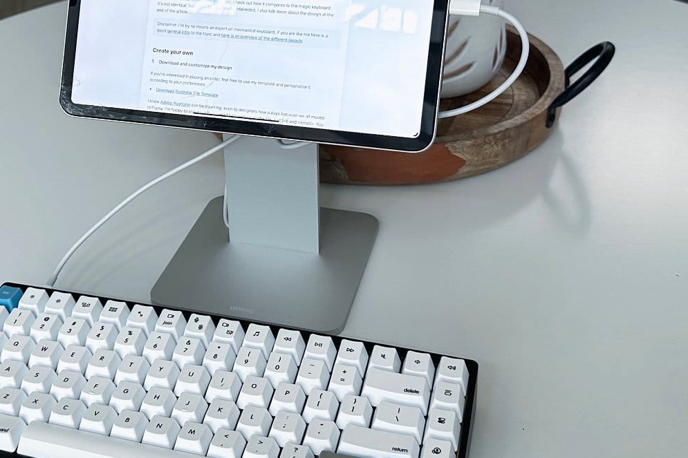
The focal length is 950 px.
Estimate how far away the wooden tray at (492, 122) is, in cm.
91.3
